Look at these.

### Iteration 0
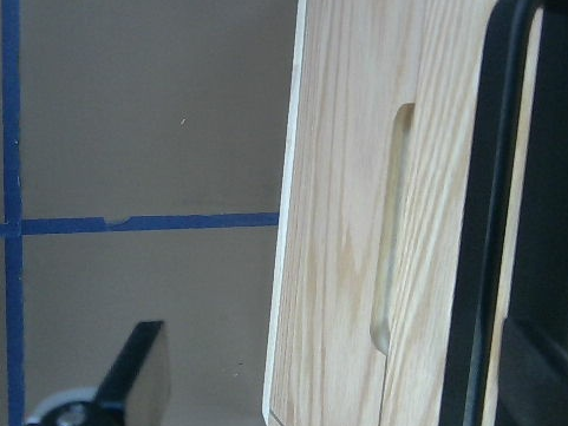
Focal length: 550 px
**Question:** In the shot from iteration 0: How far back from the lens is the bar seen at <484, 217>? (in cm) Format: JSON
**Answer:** {"value_cm": 16.3}


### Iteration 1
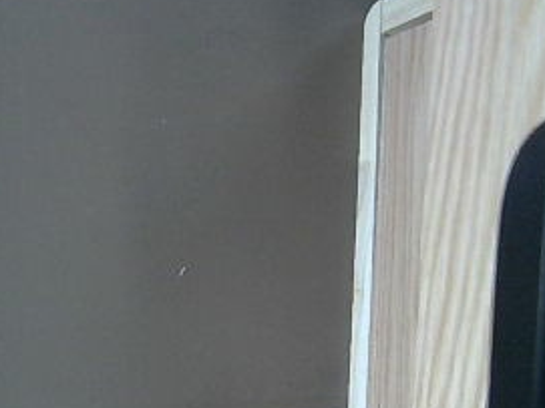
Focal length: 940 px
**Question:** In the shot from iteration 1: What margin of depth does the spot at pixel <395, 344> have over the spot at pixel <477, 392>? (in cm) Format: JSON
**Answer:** {"value_cm": 12.2}


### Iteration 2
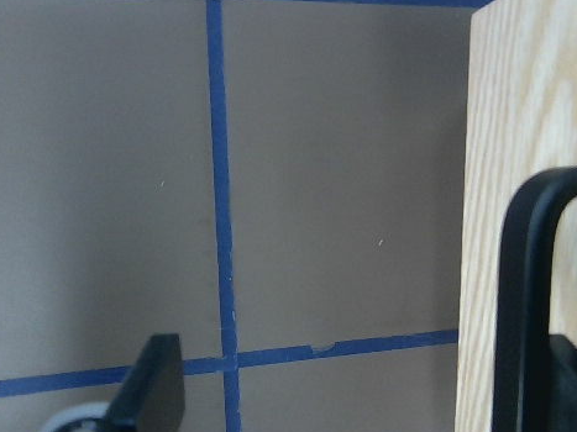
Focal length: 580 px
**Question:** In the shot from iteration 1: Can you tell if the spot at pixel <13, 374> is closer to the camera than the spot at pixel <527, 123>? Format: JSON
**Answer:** {"value": false}

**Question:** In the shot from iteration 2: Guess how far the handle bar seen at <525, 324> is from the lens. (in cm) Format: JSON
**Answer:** {"value_cm": 13.2}

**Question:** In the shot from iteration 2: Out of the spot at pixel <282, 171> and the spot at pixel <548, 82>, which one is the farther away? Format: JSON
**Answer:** {"value": "spot at pixel <282, 171>"}

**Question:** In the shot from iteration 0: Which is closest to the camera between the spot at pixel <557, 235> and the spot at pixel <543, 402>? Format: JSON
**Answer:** {"value": "spot at pixel <543, 402>"}

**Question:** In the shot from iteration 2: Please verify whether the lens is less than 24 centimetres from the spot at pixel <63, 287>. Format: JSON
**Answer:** {"value": false}

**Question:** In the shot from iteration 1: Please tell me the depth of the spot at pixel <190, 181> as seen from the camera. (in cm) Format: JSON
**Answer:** {"value_cm": 37.9}

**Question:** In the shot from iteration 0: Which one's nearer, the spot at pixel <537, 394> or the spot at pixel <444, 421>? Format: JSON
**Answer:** {"value": "spot at pixel <537, 394>"}

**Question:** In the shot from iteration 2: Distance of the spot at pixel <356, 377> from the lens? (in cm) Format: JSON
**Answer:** {"value_cm": 38.7}

